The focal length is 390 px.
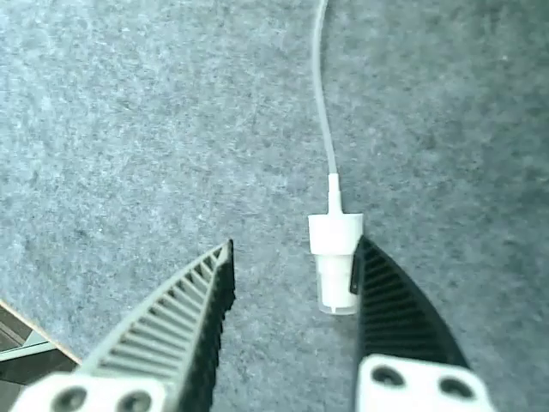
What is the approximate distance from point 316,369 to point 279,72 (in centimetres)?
13.7

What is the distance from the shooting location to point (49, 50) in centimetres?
21.7

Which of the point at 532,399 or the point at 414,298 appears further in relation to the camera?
the point at 532,399

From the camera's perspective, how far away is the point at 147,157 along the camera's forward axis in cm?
20.3

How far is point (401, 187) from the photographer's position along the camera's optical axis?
0.161 m

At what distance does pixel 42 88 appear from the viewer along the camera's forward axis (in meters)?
0.223

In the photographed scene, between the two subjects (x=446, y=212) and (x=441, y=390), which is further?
(x=446, y=212)

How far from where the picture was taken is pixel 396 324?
94 millimetres

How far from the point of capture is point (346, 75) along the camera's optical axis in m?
0.162

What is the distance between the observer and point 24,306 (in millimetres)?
245

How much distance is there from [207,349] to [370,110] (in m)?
0.115

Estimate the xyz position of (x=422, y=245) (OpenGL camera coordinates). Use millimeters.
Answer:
(62, -15, -161)

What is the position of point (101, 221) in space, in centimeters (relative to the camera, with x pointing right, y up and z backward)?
(-9.7, -0.7, -21.9)

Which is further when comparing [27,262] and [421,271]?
[27,262]

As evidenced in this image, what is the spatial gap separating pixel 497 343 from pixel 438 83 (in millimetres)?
106

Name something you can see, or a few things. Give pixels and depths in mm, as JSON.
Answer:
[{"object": "grey mat", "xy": [129, 130], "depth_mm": 205}]

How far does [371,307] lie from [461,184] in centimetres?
8.1

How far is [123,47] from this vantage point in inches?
7.83
